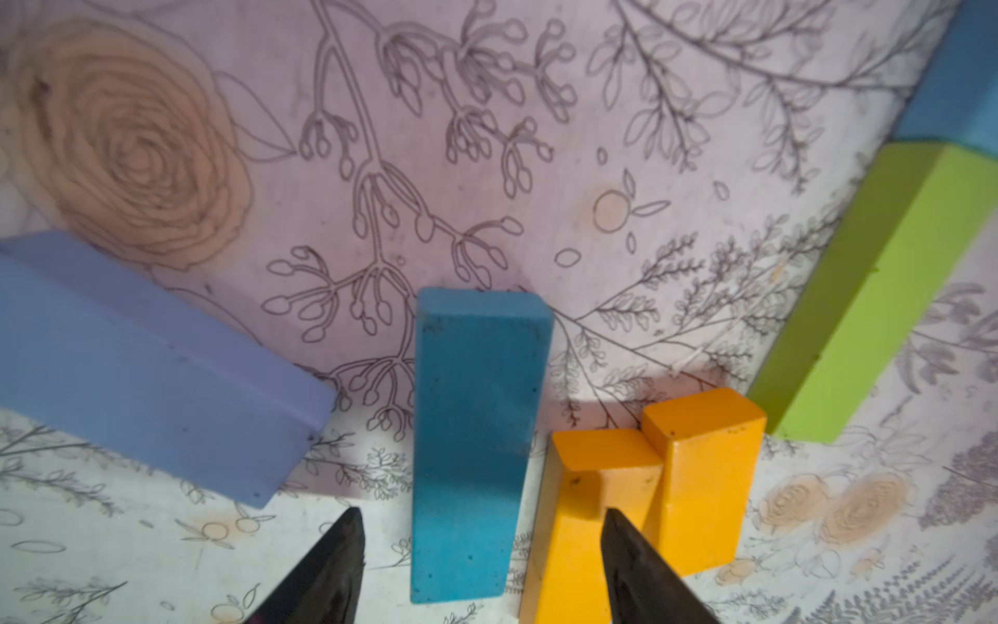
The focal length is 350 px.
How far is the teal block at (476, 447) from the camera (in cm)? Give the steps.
Actual size ≈ 2.8 cm
Opposite edges: (414, 445), (531, 450)
Apparent size = sqrt((531 - 414)^2 + (450 - 445)^2) = 117 px
Depth = focal length * actual size / apparent size = 350 * 2.8 / 117 = 8.4 cm
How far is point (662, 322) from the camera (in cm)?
9.3
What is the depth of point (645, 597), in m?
0.068
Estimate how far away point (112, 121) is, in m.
0.060
